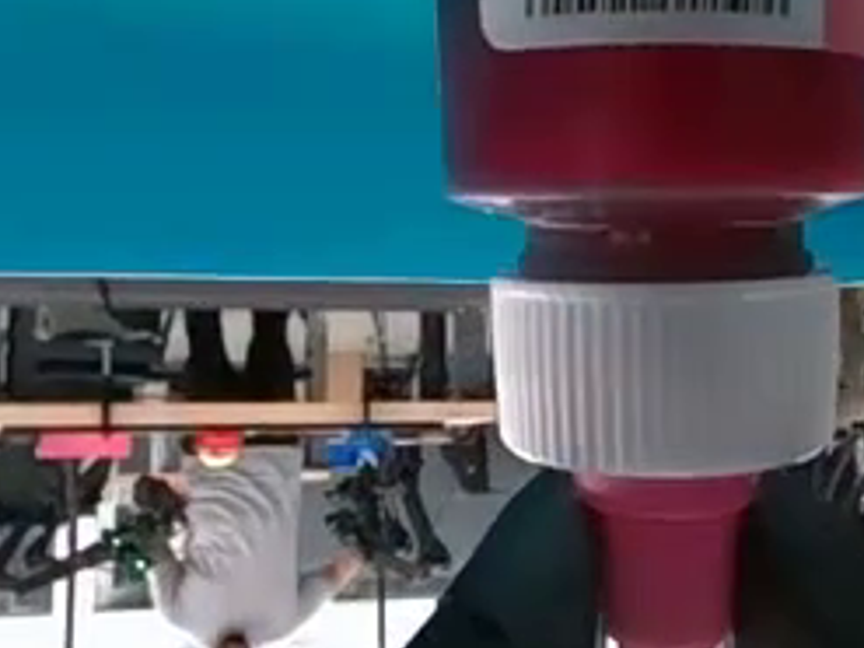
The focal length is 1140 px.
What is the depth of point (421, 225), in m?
0.204
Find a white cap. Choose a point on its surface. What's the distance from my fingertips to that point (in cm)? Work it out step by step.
Where the fingertips would meet: at (667, 501), depth ≈ 11.0 cm
White cap: at (666, 376), depth ≈ 8.4 cm
Forward = object depth - fingertip depth = 8.4 - 11.0 = -2.6 cm
Right of the fingertips ≈ -0.2 cm
Down from the fingertips ≈ -1.4 cm
Straight-line distance = √(forward² + right² + down²) = √((-2.6)² + (-0.2)² + (-1.4)²) = 3.0 cm
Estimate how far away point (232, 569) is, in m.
3.122
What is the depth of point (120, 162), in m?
0.192
